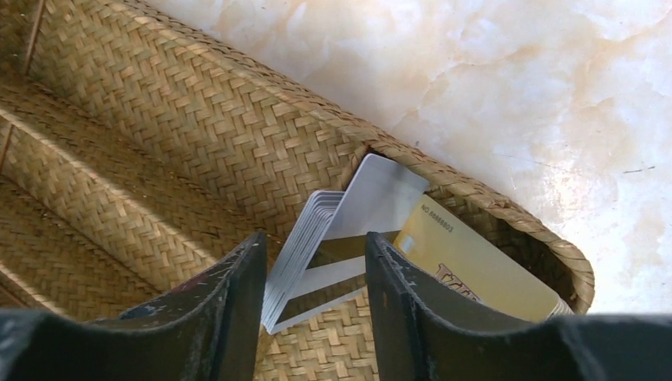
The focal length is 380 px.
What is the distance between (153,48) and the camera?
0.23 meters

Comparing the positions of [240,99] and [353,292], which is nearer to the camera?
[353,292]

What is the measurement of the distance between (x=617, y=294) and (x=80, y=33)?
0.36 m

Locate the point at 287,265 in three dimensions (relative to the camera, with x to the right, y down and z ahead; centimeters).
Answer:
(-1.8, 2.8, 14.1)

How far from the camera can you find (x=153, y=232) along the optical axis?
0.831ft

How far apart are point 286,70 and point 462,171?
114mm

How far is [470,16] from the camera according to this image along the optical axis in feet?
0.62

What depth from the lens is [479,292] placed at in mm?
160

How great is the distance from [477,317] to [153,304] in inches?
2.60

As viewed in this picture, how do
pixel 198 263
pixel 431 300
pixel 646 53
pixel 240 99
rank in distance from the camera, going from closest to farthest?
1. pixel 431 300
2. pixel 646 53
3. pixel 240 99
4. pixel 198 263

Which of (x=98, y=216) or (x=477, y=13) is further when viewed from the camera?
(x=98, y=216)

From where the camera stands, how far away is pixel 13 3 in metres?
0.23

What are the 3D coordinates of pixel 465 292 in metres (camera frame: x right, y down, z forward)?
(0.056, 0.045, 0.165)

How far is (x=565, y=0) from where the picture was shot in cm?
17.9

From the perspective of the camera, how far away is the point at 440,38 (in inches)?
7.66

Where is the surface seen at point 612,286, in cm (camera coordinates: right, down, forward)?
(13.9, 4.8, 19.0)

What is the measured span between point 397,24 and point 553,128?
0.312 feet

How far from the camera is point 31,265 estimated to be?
0.22m

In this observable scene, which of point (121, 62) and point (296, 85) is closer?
point (296, 85)

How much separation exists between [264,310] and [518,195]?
139mm

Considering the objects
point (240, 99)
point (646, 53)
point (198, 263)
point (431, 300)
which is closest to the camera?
point (431, 300)

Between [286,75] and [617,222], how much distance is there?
189mm

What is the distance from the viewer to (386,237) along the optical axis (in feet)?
0.62
